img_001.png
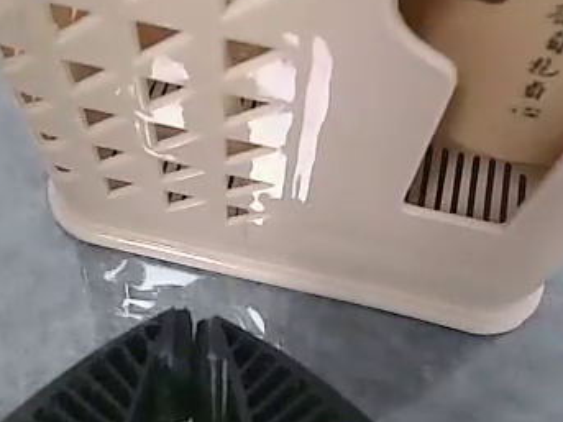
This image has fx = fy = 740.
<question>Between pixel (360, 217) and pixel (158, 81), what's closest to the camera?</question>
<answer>pixel (158, 81)</answer>
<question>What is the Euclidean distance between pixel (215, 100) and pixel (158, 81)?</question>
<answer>roughly 13 millimetres</answer>
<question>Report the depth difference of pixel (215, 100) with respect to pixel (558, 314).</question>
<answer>roughly -74 millimetres</answer>
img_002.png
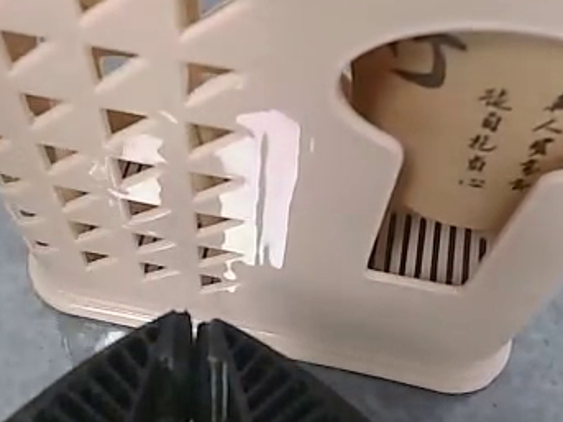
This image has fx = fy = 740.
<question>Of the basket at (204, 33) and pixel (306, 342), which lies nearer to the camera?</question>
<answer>the basket at (204, 33)</answer>
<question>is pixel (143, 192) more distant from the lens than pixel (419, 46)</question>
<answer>yes</answer>
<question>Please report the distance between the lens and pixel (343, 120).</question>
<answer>roughly 120 millimetres</answer>
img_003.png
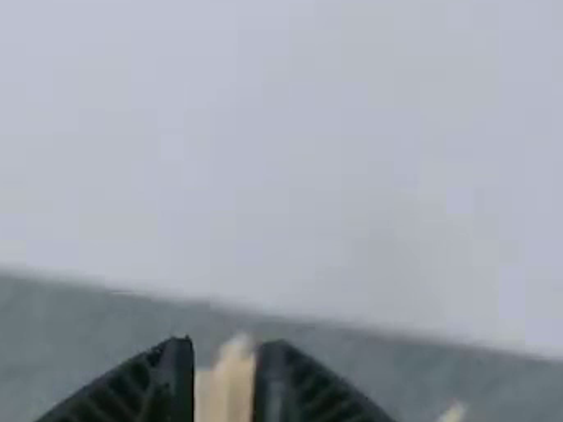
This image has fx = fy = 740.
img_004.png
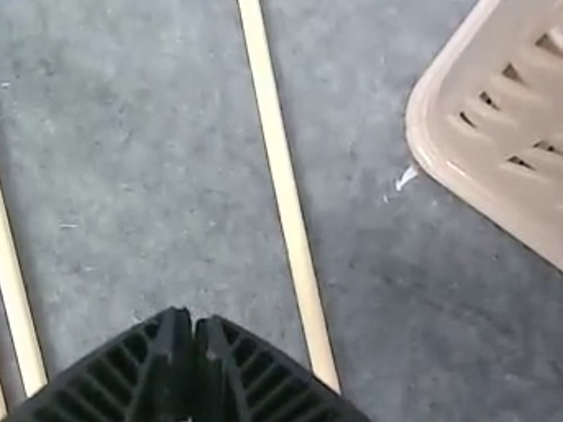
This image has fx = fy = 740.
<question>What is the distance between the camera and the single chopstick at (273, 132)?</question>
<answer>roughly 201 millimetres</answer>
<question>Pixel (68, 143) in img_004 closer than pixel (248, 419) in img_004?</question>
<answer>no</answer>
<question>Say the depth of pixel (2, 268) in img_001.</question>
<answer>roughly 210 millimetres</answer>
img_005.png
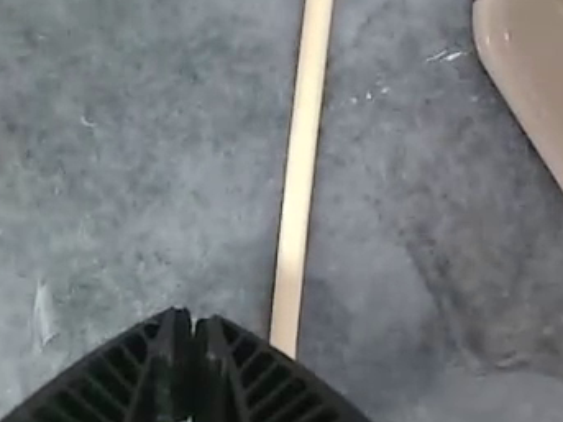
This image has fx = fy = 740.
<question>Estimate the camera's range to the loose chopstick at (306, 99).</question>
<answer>roughly 158 millimetres</answer>
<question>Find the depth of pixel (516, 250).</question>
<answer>roughly 173 millimetres</answer>
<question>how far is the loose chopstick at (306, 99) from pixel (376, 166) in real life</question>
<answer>roughly 22 millimetres</answer>
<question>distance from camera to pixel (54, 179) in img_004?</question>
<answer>roughly 198 millimetres</answer>
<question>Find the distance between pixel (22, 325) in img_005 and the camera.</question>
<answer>roughly 151 millimetres</answer>
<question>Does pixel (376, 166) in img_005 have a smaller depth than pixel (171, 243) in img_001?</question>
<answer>yes</answer>
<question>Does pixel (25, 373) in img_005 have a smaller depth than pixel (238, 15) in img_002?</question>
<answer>no</answer>
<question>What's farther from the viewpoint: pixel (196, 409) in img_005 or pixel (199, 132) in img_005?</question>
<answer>pixel (199, 132) in img_005</answer>
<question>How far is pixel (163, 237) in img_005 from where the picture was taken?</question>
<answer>roughly 156 millimetres</answer>
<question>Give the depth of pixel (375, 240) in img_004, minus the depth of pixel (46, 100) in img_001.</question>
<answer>46 millimetres</answer>
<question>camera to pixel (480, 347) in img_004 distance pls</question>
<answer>roughly 197 millimetres</answer>
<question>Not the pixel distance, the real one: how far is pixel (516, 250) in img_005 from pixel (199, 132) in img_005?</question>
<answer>roughly 78 millimetres</answer>
